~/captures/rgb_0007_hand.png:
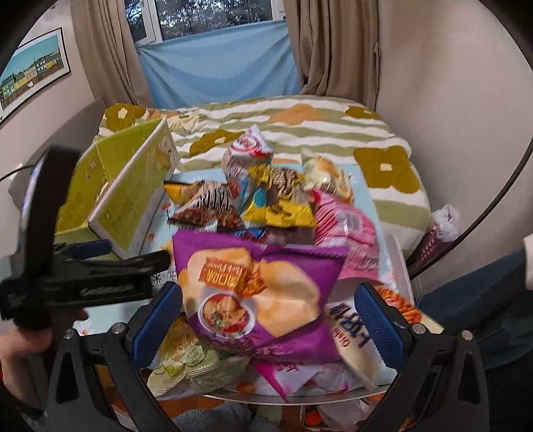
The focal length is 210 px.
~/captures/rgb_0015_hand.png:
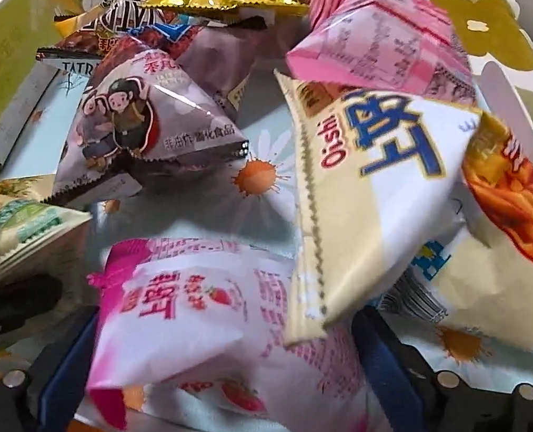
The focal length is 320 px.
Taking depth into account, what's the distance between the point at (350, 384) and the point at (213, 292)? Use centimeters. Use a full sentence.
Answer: Between the point at (350, 384) and the point at (213, 292), the distance is 5.2 centimetres.
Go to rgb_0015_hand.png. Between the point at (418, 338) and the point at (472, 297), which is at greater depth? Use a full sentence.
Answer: Ranking the point at (418, 338) and the point at (472, 297) by depth, the farther comes out as the point at (418, 338).
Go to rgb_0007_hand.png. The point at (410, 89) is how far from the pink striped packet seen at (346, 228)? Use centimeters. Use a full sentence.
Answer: Measured point to point, the pink striped packet seen at (346, 228) and the point at (410, 89) are 110.4 centimetres apart.
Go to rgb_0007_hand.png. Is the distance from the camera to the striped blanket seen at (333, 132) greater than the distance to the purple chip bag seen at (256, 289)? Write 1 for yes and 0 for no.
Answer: 1
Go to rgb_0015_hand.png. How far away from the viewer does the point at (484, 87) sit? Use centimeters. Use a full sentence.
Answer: In camera coordinates, the point at (484, 87) has a depth of 15.5 centimetres.
